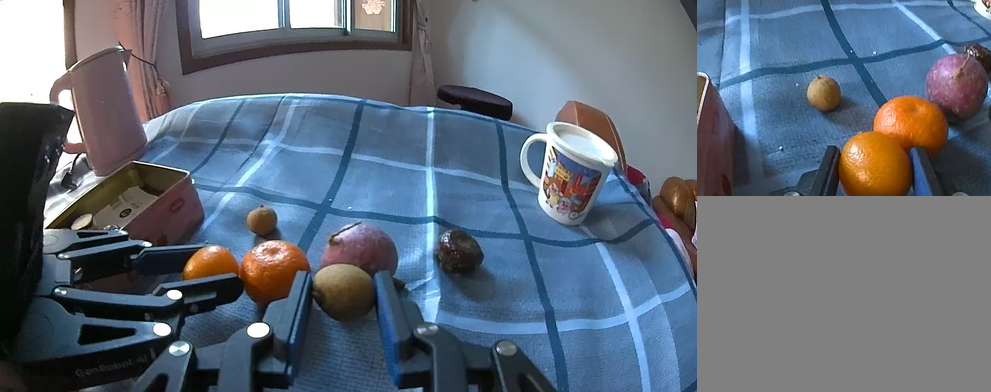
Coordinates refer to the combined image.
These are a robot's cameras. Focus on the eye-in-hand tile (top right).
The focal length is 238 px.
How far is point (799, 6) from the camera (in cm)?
27.4
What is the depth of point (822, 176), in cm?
9.1
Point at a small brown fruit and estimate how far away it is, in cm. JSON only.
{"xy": [823, 93], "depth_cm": 16.7}
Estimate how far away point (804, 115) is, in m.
0.170
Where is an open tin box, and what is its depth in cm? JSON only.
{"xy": [705, 119], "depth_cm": 10.7}
